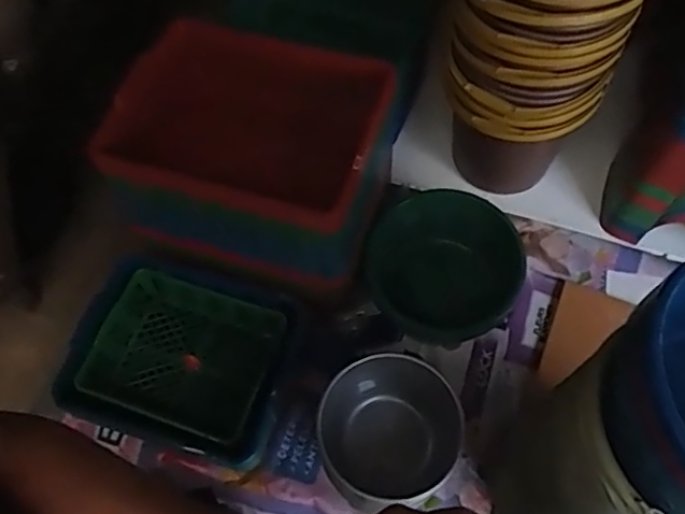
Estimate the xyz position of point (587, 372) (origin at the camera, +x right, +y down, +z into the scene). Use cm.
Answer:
(25.2, 11.9, 65.5)

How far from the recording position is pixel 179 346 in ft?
3.53

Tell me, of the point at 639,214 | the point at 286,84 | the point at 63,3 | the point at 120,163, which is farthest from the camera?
the point at 63,3

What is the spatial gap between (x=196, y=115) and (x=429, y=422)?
55.8 centimetres

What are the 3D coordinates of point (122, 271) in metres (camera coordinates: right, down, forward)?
(-0.352, 0.023, 1.036)

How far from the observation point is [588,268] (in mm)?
1195

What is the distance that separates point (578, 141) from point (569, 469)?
0.76 meters

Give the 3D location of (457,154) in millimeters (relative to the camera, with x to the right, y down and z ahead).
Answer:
(218, -194, 1212)

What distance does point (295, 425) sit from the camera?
107.9 cm

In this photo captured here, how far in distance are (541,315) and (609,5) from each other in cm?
54.6

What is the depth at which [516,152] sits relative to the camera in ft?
3.80

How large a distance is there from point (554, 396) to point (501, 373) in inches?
14.96

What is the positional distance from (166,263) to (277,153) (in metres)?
0.27

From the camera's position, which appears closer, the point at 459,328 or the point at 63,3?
the point at 459,328

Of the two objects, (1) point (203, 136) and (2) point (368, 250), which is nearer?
(1) point (203, 136)

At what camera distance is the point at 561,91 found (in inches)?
37.08

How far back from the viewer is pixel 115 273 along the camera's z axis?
1.03 meters

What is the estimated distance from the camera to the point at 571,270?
3.922 feet

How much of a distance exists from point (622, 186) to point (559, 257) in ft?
0.56

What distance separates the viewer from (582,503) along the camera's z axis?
2.082 ft

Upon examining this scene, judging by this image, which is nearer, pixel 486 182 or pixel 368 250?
pixel 368 250

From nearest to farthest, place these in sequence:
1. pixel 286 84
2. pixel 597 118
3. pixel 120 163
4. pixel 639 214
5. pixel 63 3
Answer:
pixel 120 163, pixel 286 84, pixel 639 214, pixel 597 118, pixel 63 3

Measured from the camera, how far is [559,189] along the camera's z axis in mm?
1291
